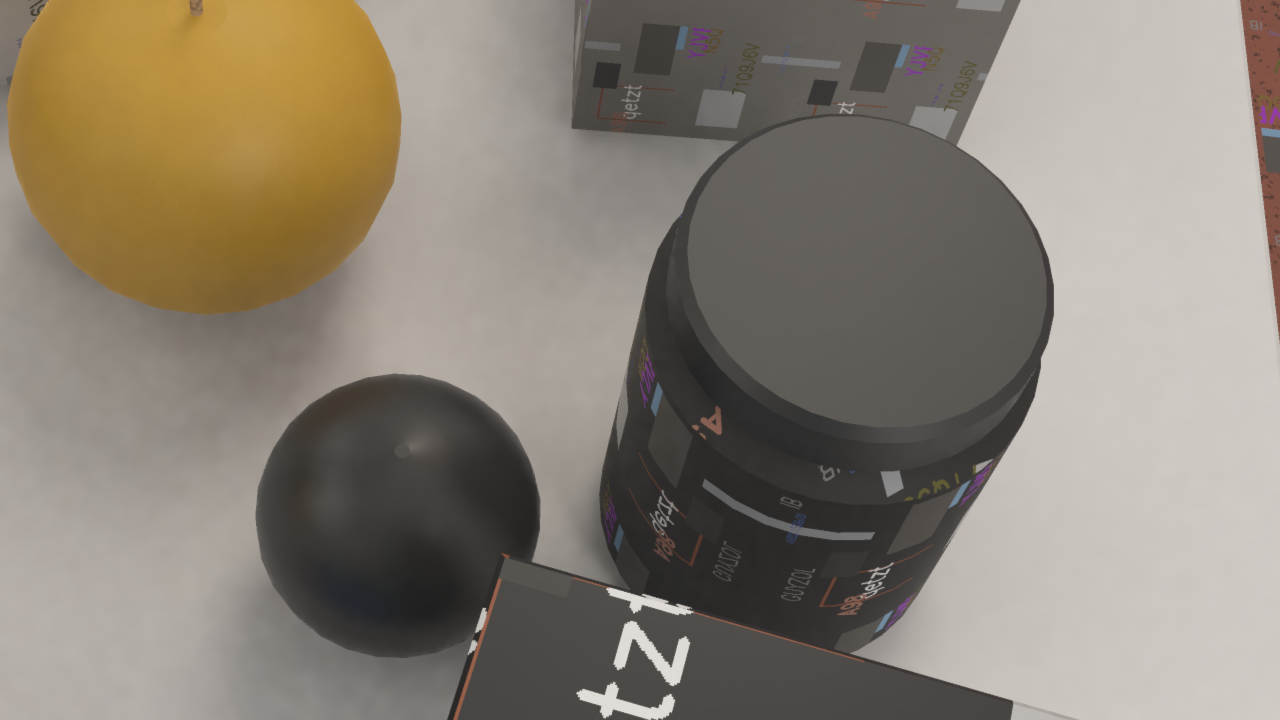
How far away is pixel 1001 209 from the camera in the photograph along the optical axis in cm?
37.3

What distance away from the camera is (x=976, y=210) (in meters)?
0.372

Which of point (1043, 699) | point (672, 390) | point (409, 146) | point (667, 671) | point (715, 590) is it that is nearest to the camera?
point (667, 671)

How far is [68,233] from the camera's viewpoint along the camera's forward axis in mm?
420

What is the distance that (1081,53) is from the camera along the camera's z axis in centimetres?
53.2

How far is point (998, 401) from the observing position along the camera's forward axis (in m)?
0.354

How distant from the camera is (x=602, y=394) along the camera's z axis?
46.5cm

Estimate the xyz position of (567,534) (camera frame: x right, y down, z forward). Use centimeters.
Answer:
(-1.6, 3.8, 44.7)

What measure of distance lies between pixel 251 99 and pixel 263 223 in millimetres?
25

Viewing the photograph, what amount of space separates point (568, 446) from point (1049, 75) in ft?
0.547

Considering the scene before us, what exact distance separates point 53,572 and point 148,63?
0.108 metres

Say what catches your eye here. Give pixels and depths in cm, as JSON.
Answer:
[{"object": "jar", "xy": [823, 377], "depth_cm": 35.1}]

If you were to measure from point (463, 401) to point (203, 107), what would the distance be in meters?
0.077

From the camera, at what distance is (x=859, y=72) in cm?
47.9

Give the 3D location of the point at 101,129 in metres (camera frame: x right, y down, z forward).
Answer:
(-0.106, -0.045, 0.405)

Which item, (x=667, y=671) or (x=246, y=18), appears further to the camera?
(x=246, y=18)

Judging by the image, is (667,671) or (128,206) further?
(128,206)

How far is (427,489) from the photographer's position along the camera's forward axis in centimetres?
38.7
